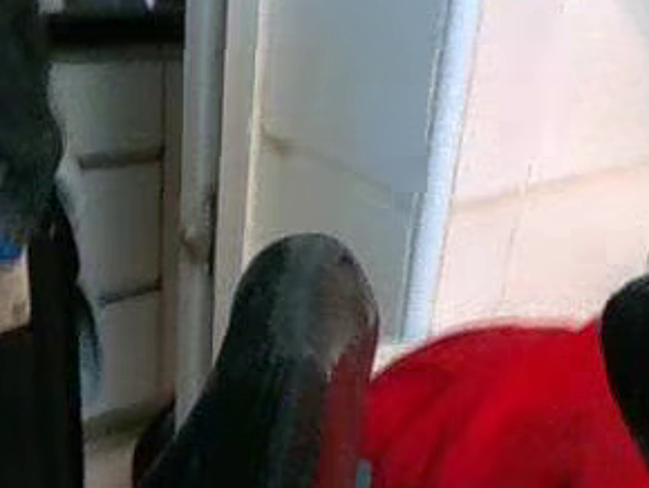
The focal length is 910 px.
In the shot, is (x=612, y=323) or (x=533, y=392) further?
(x=533, y=392)

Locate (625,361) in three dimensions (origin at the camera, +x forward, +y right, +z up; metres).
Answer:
(0.094, 0.032, -0.012)

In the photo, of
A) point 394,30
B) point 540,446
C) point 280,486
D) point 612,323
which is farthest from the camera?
point 394,30

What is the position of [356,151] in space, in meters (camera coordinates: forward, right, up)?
(0.425, 0.015, 0.043)

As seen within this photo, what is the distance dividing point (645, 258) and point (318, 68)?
9.43 inches

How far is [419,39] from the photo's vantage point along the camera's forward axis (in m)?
0.38

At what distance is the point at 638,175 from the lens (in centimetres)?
49.3

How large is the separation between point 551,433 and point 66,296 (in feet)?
1.31

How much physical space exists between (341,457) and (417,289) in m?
0.34

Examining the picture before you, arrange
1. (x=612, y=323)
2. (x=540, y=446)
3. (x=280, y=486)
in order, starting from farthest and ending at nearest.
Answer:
(x=540, y=446), (x=612, y=323), (x=280, y=486)

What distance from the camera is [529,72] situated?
0.40 m

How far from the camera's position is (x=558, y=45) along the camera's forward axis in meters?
0.41

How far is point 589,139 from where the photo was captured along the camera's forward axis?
0.45 metres

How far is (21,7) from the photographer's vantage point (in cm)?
22.7

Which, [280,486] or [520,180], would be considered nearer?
[280,486]

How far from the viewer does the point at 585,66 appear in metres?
0.42

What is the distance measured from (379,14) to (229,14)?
97 millimetres

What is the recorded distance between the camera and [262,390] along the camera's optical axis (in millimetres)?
71

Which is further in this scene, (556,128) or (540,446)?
(556,128)

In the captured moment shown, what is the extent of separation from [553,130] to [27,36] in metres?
0.27

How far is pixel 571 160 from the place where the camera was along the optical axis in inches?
17.63

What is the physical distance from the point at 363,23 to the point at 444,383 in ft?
0.68

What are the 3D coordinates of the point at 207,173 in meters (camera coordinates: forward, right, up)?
(0.512, -0.064, 0.039)
